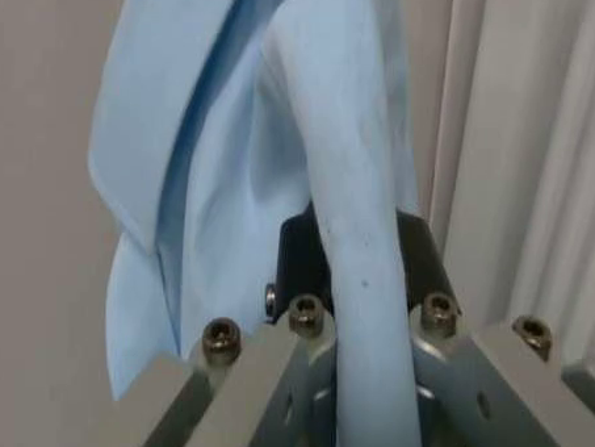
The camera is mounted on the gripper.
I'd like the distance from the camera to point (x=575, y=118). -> Approx. 476 mm.
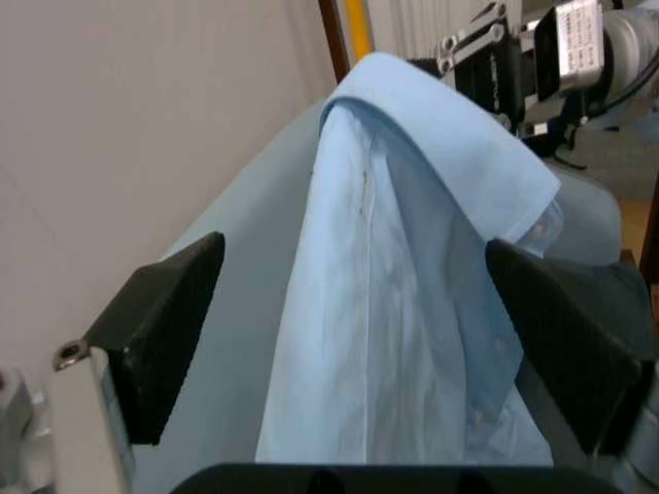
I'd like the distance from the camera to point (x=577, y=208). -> Approx. 673 mm.
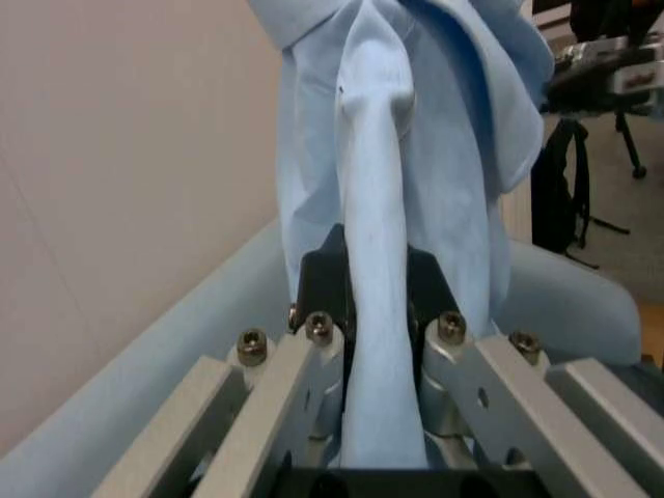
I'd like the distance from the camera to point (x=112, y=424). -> Approx. 487 mm.
